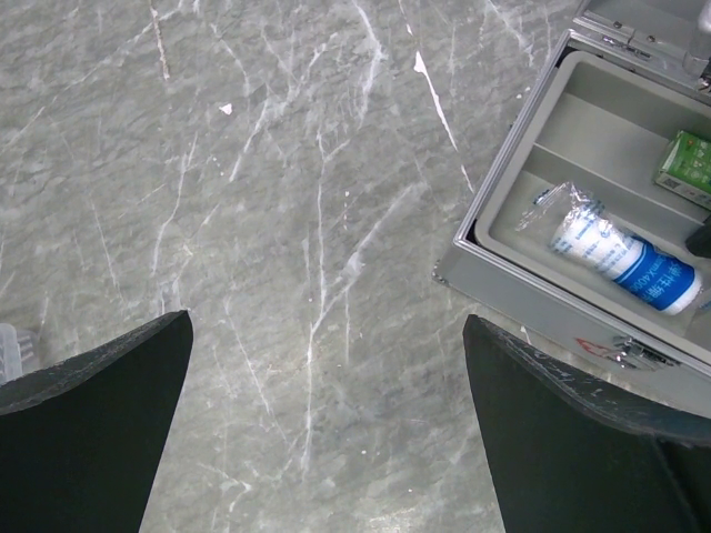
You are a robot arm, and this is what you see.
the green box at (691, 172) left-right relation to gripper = Right.
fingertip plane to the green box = 15.3 centimetres.
